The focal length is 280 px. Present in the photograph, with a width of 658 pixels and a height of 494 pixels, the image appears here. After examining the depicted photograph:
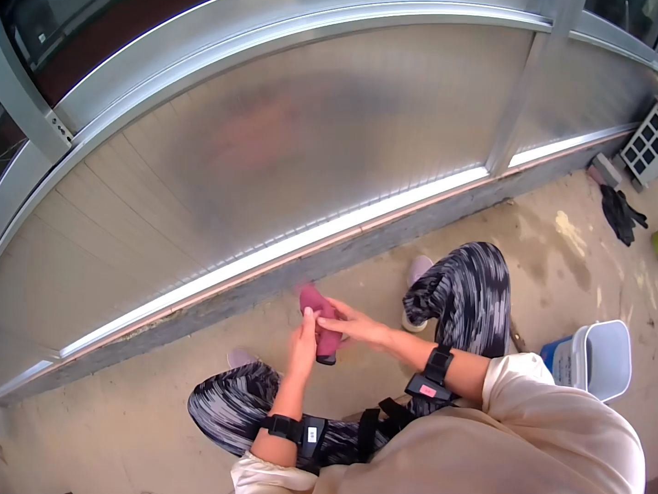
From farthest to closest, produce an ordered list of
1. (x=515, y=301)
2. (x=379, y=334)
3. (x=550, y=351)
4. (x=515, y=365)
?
(x=515, y=301) > (x=550, y=351) > (x=379, y=334) > (x=515, y=365)

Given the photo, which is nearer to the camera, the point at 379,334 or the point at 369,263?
the point at 379,334

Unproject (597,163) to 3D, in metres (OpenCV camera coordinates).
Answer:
(1.400, -0.469, 0.932)

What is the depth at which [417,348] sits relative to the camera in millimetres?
407

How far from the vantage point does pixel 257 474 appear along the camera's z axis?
290 millimetres

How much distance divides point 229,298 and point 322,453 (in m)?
0.520

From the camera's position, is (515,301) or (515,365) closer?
(515,365)

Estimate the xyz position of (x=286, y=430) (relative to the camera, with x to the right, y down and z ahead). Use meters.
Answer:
(-0.068, 0.264, 0.345)

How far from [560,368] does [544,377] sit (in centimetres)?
45.7

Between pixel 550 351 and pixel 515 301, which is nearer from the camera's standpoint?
pixel 550 351

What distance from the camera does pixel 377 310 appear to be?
0.853 meters

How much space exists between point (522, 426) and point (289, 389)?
0.332 metres

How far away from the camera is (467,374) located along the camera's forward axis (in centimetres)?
35.1

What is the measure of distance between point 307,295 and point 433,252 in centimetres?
56.5

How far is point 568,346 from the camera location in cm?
55.6

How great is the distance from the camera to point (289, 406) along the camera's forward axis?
0.379m

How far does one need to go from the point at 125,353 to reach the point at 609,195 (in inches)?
89.29

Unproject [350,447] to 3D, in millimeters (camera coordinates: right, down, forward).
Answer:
(29, 350, 403)

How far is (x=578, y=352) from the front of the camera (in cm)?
49.5

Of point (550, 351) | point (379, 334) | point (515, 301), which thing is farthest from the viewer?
point (515, 301)

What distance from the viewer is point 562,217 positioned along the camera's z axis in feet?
2.954

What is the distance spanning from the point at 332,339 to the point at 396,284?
0.470 meters

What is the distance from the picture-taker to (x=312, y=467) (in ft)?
1.154
